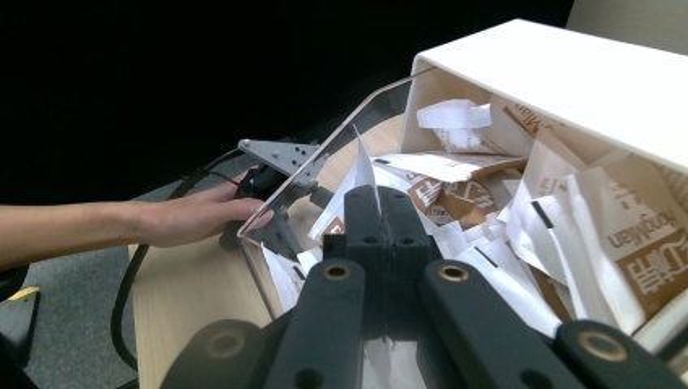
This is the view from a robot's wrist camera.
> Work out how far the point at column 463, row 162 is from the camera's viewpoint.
~15.1 centimeters
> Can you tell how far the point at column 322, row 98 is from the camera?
~79.8 centimeters
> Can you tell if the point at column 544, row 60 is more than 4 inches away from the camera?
Yep
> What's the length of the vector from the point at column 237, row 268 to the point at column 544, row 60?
~36.7 centimeters
